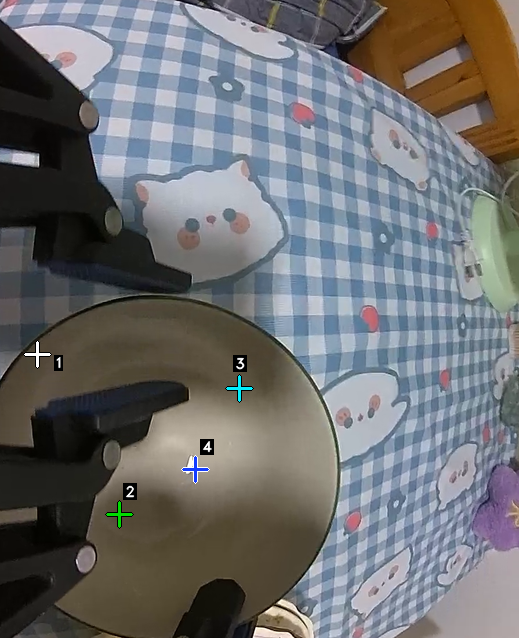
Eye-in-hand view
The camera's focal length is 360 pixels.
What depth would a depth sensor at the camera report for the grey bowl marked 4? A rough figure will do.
14 centimeters

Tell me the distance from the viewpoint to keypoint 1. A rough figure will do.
9 centimeters

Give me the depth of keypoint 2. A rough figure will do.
13 centimeters

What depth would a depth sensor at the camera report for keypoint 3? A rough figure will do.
13 centimeters

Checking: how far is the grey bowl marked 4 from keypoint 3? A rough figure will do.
5 centimeters

